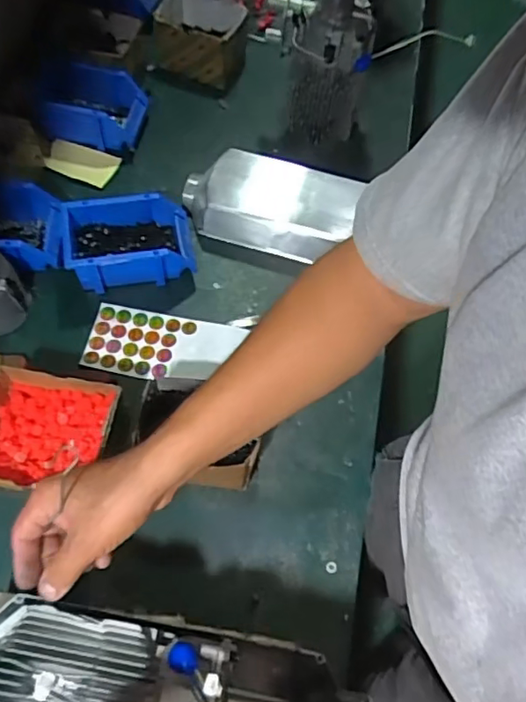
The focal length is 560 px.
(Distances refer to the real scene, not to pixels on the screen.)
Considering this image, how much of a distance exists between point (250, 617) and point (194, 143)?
31.82 inches

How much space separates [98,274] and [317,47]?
474 millimetres

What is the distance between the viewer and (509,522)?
245 millimetres

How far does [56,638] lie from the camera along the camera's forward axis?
47.4 centimetres

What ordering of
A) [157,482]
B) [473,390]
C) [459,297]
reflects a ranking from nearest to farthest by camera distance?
[473,390], [459,297], [157,482]

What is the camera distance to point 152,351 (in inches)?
31.88

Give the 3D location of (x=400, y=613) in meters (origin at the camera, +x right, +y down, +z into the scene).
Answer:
(0.155, 0.296, 0.628)

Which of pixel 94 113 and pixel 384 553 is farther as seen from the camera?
pixel 94 113

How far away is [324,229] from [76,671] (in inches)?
25.82

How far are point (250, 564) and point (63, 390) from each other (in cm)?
31.4

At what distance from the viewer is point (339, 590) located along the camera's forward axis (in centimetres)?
67.0

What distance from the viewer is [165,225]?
35.55 inches

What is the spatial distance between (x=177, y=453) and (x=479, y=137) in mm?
288

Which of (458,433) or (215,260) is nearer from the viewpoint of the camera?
(458,433)

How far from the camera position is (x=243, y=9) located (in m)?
1.078

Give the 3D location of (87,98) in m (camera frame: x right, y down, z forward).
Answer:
(-0.318, -0.457, 1.021)

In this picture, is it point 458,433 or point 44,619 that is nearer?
point 458,433

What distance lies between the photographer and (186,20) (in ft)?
3.737

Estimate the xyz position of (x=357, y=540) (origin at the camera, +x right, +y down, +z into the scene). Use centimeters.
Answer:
(11.8, 23.7, 69.9)

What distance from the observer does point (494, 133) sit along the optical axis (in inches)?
10.33

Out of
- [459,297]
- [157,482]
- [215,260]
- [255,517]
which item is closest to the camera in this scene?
[459,297]

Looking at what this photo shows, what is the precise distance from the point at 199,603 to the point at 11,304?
486 mm

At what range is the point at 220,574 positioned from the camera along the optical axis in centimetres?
67.0
